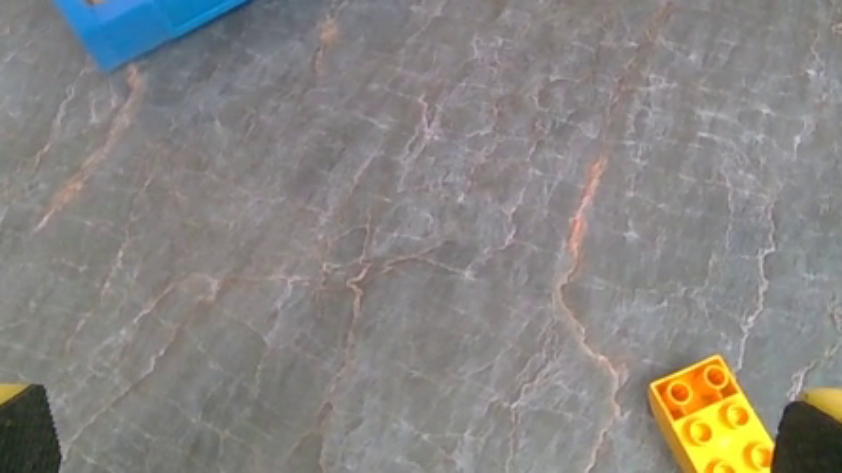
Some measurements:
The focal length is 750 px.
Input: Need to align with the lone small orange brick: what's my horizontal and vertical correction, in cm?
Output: right by 11.8, down by 15.5
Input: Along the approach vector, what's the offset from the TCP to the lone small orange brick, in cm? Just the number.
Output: 13.5
